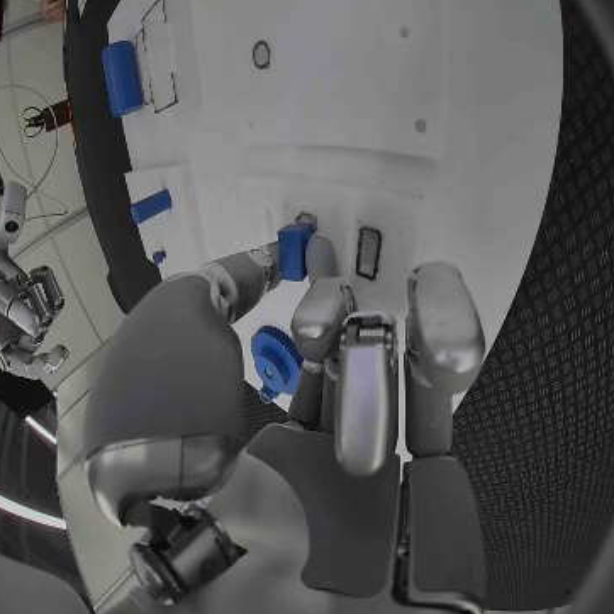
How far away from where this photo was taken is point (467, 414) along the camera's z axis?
0.455 ft

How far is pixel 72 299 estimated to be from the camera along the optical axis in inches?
39.01

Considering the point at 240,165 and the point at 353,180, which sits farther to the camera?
the point at 240,165

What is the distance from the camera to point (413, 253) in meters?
0.11

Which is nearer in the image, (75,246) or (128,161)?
(128,161)

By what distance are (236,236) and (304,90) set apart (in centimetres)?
10.9

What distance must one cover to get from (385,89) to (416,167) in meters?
0.03

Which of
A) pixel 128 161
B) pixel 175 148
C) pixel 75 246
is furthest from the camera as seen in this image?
pixel 75 246

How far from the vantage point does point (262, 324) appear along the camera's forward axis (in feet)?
0.70

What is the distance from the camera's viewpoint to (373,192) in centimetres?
10.7

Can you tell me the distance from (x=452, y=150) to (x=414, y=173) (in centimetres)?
2.0

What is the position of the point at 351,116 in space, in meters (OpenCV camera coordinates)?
(0.022, -0.070, 0.092)

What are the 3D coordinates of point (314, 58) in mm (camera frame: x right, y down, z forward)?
(6, -94, 86)

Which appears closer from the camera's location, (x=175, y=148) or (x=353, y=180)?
(x=353, y=180)

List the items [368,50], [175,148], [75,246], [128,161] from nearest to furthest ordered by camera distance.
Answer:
1. [368,50]
2. [175,148]
3. [128,161]
4. [75,246]

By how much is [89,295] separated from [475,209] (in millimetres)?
1822

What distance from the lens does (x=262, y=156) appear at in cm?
13.4

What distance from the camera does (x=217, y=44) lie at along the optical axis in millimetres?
107

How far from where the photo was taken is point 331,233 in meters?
0.13

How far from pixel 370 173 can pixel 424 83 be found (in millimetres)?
44

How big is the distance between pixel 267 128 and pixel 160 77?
0.11 m

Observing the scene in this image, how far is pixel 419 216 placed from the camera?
3.92 inches

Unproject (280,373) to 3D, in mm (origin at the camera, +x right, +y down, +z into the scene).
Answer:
(-22, 45, 193)
